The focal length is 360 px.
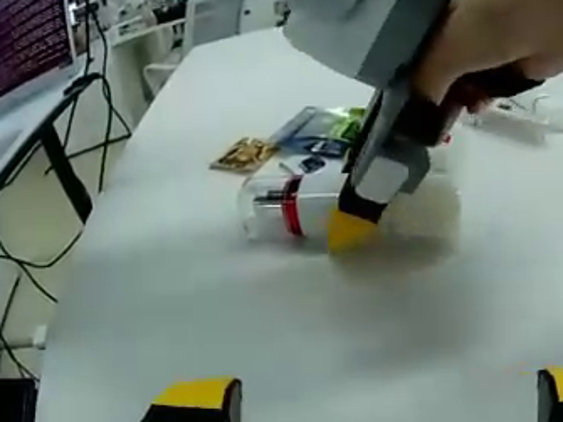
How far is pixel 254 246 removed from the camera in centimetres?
28.3

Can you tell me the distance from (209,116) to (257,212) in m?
0.294

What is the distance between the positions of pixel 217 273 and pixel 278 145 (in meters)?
0.175

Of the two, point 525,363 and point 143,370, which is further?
point 143,370

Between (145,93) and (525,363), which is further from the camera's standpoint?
(145,93)

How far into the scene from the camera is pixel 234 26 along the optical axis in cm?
180.7

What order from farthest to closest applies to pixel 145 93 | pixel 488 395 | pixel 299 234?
pixel 145 93 → pixel 299 234 → pixel 488 395

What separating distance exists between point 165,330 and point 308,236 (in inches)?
5.04

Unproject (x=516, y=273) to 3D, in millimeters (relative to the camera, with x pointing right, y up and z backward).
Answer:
(157, -44, -202)

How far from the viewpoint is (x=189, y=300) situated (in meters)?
0.255

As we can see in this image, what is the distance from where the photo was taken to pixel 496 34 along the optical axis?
11.7 cm

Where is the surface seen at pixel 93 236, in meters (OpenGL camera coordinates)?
(-0.208, -0.025, -0.349)

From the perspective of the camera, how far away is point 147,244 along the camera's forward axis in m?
0.317

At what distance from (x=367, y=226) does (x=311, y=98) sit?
331mm

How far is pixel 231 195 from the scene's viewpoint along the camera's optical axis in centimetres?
34.5

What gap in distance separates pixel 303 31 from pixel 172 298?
203mm

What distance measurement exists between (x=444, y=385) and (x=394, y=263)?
3.79 inches

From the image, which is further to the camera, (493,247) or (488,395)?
(493,247)

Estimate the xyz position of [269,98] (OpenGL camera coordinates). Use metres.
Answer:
(-0.024, 0.168, -0.526)

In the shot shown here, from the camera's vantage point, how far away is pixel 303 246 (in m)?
0.271

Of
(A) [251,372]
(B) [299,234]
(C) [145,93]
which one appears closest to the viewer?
(A) [251,372]

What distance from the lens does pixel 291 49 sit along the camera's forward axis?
75.5cm

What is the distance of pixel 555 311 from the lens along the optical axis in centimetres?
17.0
